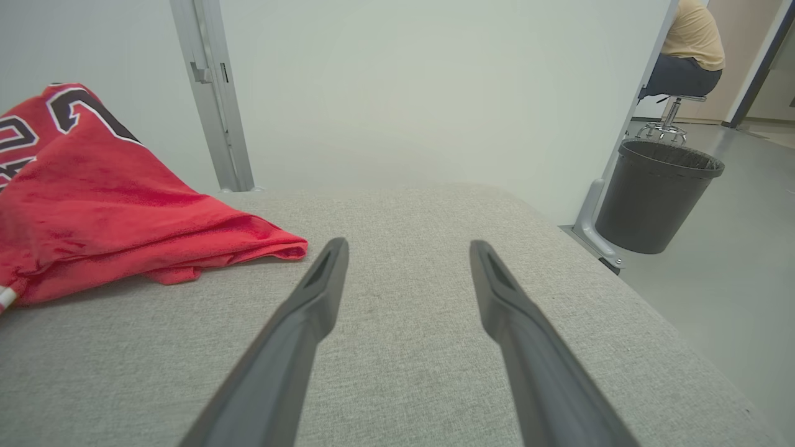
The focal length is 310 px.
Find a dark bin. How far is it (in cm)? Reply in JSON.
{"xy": [663, 174], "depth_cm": 86.8}
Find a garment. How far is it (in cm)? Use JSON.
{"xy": [106, 221], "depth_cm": 23.4}
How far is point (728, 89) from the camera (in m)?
2.788
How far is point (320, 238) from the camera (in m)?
0.318
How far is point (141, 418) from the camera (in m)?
0.164
